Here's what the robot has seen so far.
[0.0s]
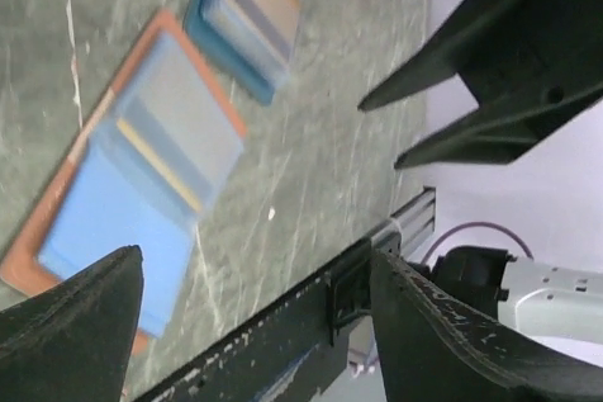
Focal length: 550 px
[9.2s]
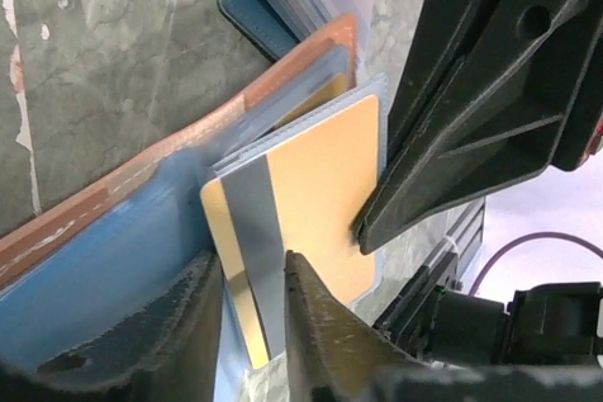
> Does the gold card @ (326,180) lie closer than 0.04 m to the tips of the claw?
Yep
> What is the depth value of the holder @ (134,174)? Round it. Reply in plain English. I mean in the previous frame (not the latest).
0.28 m or so.
